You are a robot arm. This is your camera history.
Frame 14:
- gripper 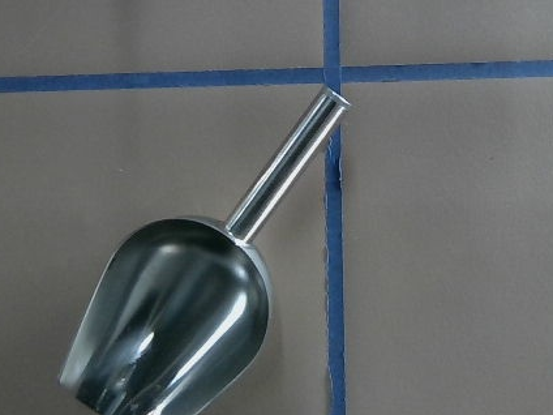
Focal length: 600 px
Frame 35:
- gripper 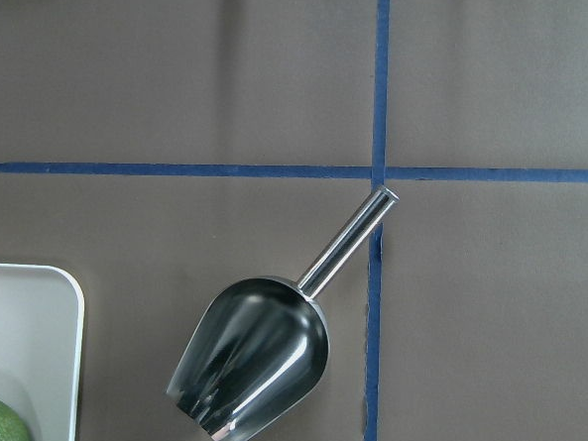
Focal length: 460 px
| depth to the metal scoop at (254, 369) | 34 cm |
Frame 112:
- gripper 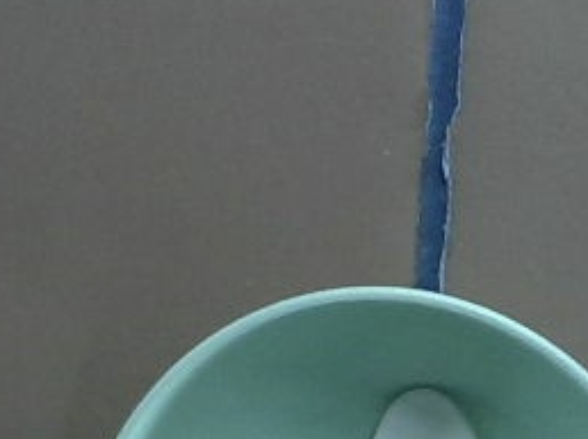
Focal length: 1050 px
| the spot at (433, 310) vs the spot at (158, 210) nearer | the spot at (433, 310) |
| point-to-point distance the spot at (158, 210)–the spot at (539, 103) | 11 cm |
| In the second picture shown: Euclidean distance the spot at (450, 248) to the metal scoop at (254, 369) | 18 cm |
